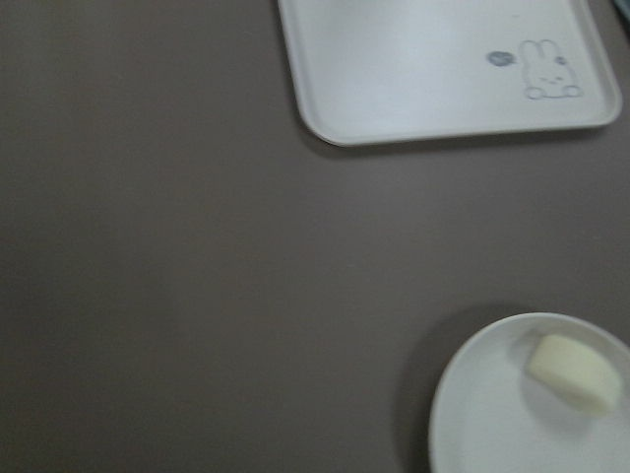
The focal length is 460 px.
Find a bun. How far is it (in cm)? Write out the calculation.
Location: (577, 371)
Endpoints: (561, 397), (594, 350)
Apparent size = √((594 − 561)² + (397 − 350)²) = 57 px
Physical size ≈ 4.4 cm
Distance = focal length × physical size / apparent size = 460 × 4.4 / 57 = 35.5 cm
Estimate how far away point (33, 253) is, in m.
0.322
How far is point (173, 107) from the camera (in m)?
0.368
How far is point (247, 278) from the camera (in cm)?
34.3
